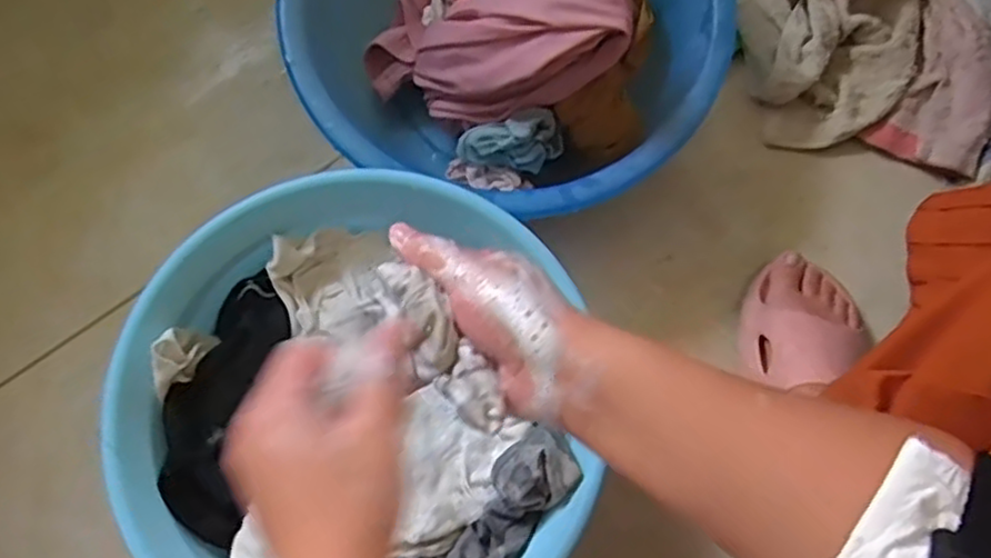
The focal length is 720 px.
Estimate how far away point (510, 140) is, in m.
0.561
